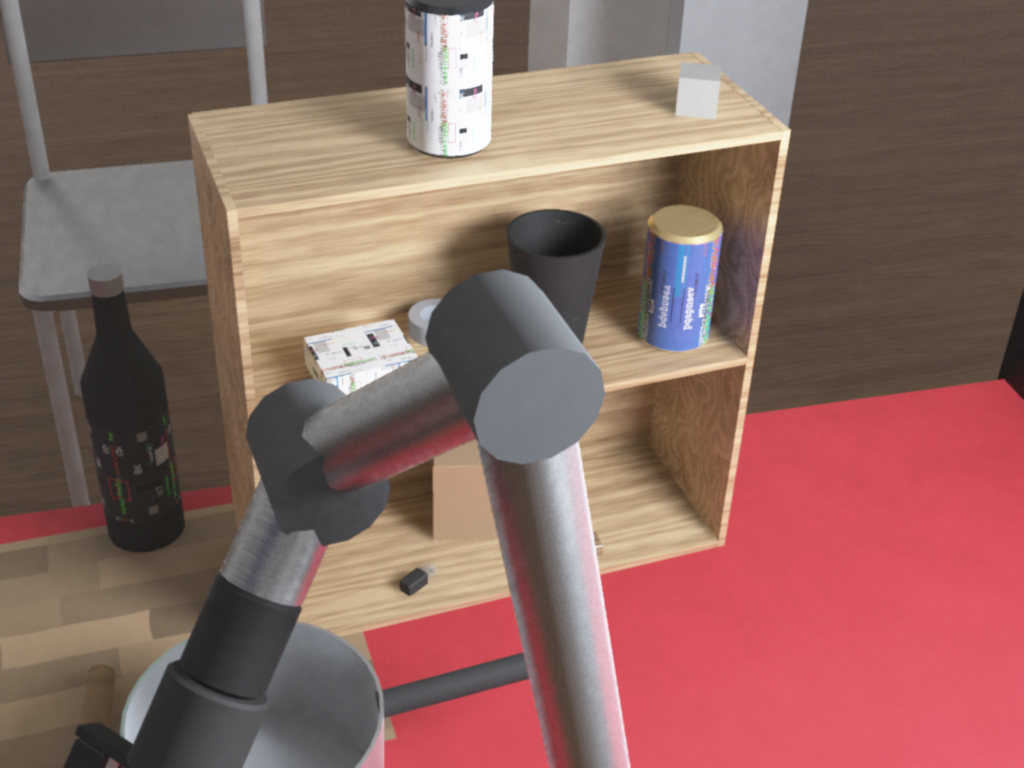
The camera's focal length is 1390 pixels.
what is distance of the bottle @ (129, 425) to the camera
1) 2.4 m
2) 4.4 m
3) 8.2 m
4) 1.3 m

4

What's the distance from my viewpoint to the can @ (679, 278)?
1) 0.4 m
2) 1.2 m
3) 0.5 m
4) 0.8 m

2

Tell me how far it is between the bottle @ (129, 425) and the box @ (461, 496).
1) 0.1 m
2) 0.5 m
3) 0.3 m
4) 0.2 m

3

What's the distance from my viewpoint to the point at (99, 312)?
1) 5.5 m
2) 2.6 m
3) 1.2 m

3

